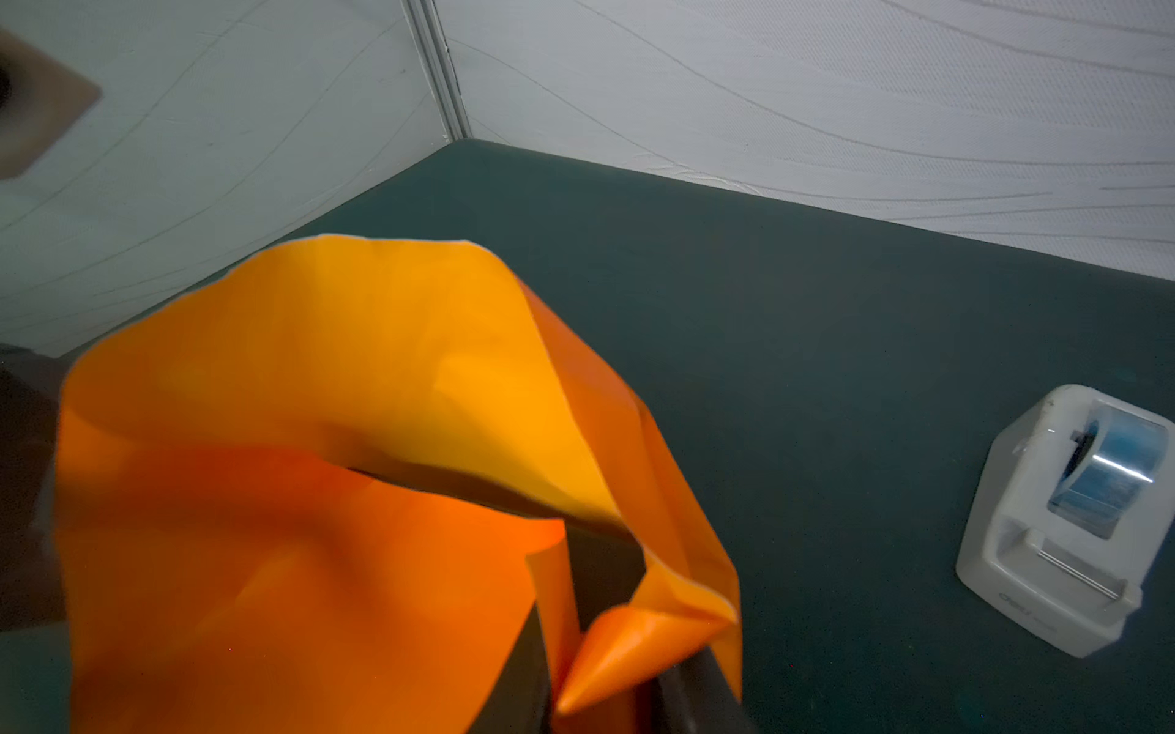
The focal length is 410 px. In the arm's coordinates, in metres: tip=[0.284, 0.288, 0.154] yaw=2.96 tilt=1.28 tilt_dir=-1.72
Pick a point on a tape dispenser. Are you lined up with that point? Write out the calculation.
Tape dispenser: pixel (1049, 553)
Going straight down, the gripper lands at: (629, 715)
Gap right in the picture ~ 0.197 m
Gap up in the picture ~ 0.048 m
Picture right, in the arm's axes = (cos(yaw), sin(yaw)) = (cos(2.96), sin(2.96)) = (-0.984, 0.181)
Picture up, in the arm's axes = (-sin(yaw), cos(yaw)) = (-0.181, -0.984)
Move = gap right * picture right + gap up * picture up = 0.197 * (-0.984, 0.181) + 0.048 * (-0.181, -0.984) = (-0.203, -0.012) m
Target = tip + move = (0.284, 0.288) + (-0.203, -0.012) = (0.081, 0.276) m
Length of the move = sqrt((-0.203)**2 + (-0.012)**2) = 0.203 m
Lined up (within 0.02 m)? 0.203 >= 0.02, so no
